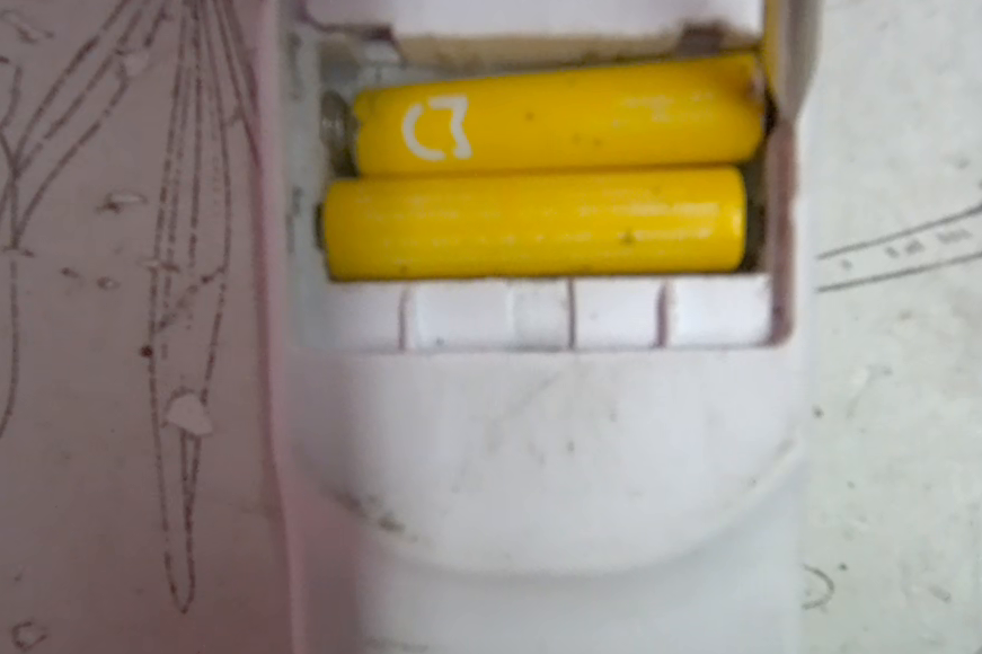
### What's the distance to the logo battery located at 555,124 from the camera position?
0.077 meters

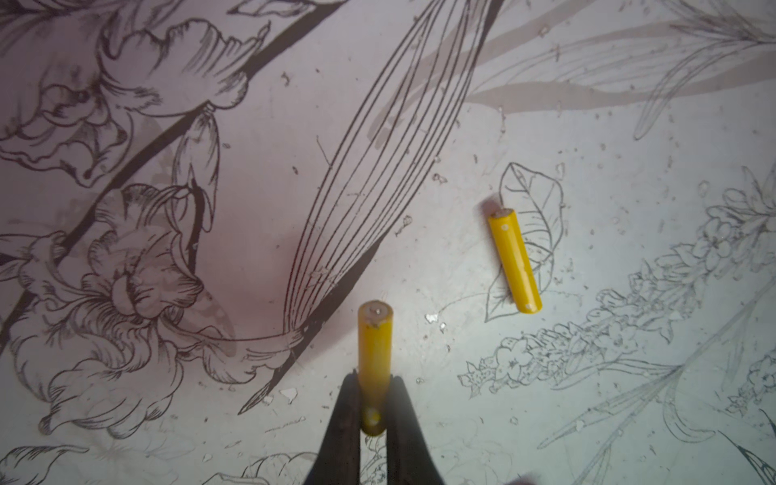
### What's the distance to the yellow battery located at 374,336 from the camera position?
0.078 meters

